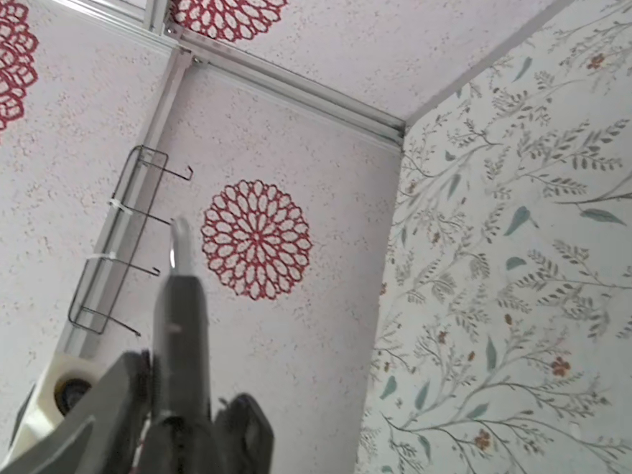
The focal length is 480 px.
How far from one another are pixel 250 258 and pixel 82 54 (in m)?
0.390

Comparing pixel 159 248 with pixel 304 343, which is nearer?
pixel 159 248

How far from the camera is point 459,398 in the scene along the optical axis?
1.681ft

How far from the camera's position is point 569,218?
465mm

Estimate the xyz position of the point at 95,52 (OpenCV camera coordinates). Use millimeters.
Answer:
(-339, -268, 670)

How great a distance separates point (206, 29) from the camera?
28.11 inches

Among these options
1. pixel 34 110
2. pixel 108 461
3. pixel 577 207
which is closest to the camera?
pixel 108 461

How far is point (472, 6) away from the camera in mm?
617

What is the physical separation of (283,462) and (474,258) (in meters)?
0.345

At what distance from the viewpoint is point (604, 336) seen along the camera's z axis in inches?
16.09

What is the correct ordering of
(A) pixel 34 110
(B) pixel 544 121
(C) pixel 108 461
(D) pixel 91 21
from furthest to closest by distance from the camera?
(D) pixel 91 21 → (A) pixel 34 110 → (B) pixel 544 121 → (C) pixel 108 461

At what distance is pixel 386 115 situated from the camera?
2.718ft

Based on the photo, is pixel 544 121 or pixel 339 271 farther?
pixel 339 271

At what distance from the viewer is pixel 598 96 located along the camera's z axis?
0.478 metres

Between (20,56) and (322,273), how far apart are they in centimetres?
54.9

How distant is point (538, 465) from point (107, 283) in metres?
0.459

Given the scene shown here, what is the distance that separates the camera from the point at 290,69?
76.7 centimetres

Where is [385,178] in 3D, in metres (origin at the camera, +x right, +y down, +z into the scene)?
(0.101, -0.092, 0.836)

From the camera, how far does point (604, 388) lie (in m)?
0.398

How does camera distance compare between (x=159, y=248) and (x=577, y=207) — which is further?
(x=159, y=248)

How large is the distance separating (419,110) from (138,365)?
2.465 feet

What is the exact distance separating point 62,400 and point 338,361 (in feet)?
1.894

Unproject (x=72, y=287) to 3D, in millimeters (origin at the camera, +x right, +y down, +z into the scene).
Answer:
(-321, 66, 590)
